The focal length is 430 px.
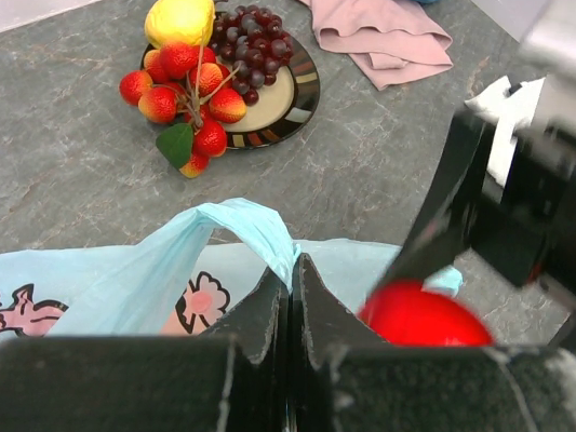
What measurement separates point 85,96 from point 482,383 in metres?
0.559

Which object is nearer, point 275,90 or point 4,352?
point 4,352

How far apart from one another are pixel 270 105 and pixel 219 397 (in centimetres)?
52.6

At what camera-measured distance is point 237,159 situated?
1.664 ft

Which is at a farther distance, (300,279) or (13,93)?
(13,93)

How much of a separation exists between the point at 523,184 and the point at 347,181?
31.6 centimetres

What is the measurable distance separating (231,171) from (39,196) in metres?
0.204

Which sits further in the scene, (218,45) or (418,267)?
(218,45)

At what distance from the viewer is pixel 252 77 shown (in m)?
0.495

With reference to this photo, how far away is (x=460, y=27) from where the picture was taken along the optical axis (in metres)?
0.696

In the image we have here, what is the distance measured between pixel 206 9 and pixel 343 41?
0.709 ft

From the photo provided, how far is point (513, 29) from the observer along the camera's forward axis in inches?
29.18

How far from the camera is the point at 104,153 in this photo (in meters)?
0.478

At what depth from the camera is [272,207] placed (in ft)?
1.606

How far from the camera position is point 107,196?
458mm

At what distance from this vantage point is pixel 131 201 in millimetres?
461

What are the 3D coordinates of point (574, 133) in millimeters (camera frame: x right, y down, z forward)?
(127, -37, 182)

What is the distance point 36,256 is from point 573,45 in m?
0.402

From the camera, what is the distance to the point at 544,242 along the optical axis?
0.687ft

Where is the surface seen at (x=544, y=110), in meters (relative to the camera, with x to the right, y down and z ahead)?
(0.119, -0.049, 0.192)

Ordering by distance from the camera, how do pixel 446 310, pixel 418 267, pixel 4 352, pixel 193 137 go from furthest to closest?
1. pixel 193 137
2. pixel 418 267
3. pixel 446 310
4. pixel 4 352

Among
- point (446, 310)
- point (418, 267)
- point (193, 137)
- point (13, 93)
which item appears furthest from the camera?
point (13, 93)

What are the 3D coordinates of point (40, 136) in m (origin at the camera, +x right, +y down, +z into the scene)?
(-0.276, -0.089, 0.472)
